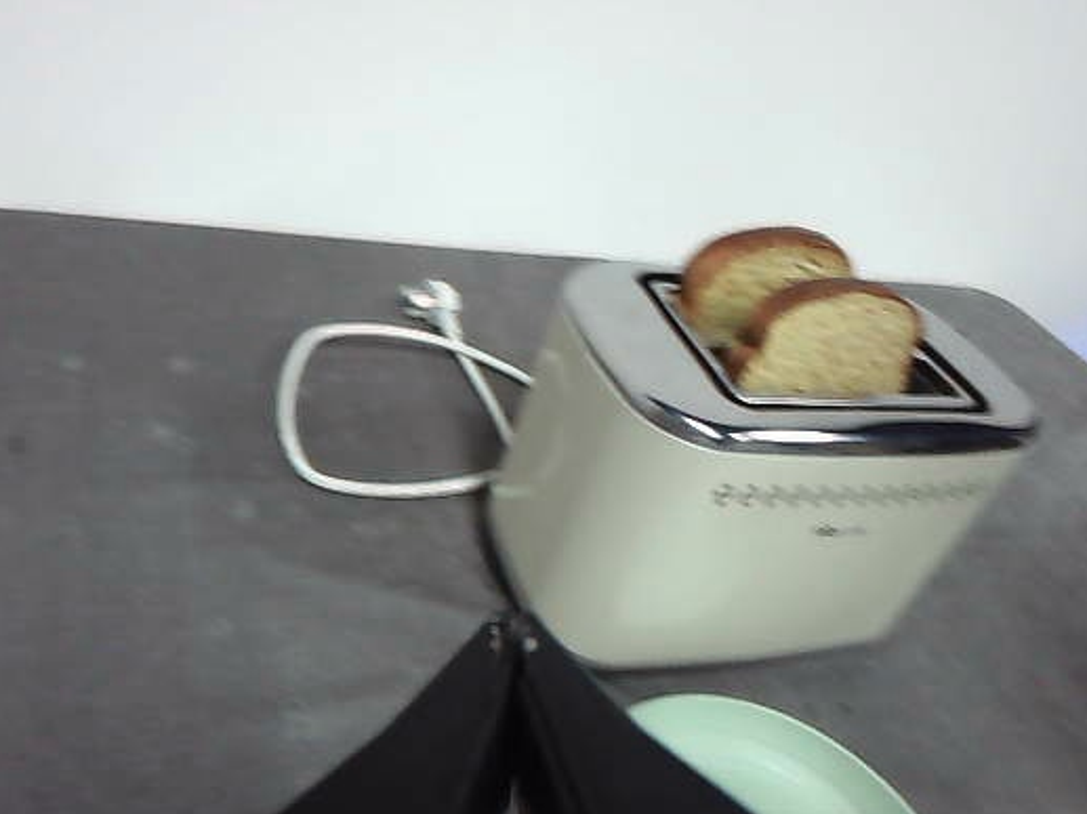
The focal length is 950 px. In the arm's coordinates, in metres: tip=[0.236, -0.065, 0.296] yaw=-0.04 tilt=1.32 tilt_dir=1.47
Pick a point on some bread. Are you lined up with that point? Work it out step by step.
Bread: pixel (745, 266)
Spot straight below the gripper: below the picture
Offset right in the picture ≈ 0.138 m
Offset up in the picture ≈ 0.350 m
Picture right, in the arm's axes = (cos(yaw), sin(yaw)) = (cos(-0.04), sin(-0.04)) = (0.999, -0.040)
Picture up, in the arm's axes = (-sin(yaw), cos(yaw)) = (0.040, 0.999)
Move = offset right · picture right + offset up · picture up = 0.138 · (0.999, -0.040) + 0.350 · (0.040, 0.999) = (0.152, 0.344) m
New position = tip + move = (0.236, -0.065) + (0.152, 0.344) = (0.388, 0.279) m
Length of the move = √(0.152² + 0.344²) = 0.376 m
Lined up (within 0.02 m)? 0.376 ≥ 0.02, so no
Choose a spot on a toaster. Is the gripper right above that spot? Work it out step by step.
Toaster: pixel (680, 518)
Spot straight below the gripper: below the picture
Offset right in the picture ≈ 0.120 m
Offset up in the picture ≈ 0.247 m
Picture right, in the arm's axes = (cos(yaw), sin(yaw)) = (cos(-0.04), sin(-0.04)) = (0.999, -0.040)
Picture up, in the arm's axes = (-sin(yaw), cos(yaw)) = (0.040, 0.999)
Move = offset right · picture right + offset up · picture up = 0.120 · (0.999, -0.040) + 0.247 · (0.040, 0.999) = (0.130, 0.242) m
New position = tip + move = (0.236, -0.065) + (0.130, 0.242) = (0.366, 0.177) m
Length of the move = √(0.130² + 0.242²) = 0.275 m
Lined up (within 0.02 m)? 0.275 ≥ 0.02, so no
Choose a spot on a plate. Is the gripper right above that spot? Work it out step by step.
Plate: pixel (770, 760)
Spot straight below the gripper: below the picture
Offset right in the picture ≈ 0.205 m
Offset up in the picture ≈ 0.212 m
Picture right, in the arm's axes = (cos(yaw), sin(yaw)) = (cos(-0.04), sin(-0.04)) = (0.999, -0.040)
Picture up, in the arm's axes = (-sin(yaw), cos(yaw)) = (0.040, 0.999)
Move = offset right · picture right + offset up · picture up = 0.205 · (0.999, -0.040) + 0.212 · (0.040, 0.999) = (0.213, 0.204) m
New position = tip + move = (0.236, -0.065) + (0.213, 0.204) = (0.449, 0.139) m
Length of the move = √(0.213² + 0.204²) = 0.295 m
Lined up (within 0.02 m)? 0.295 ≥ 0.02, so no
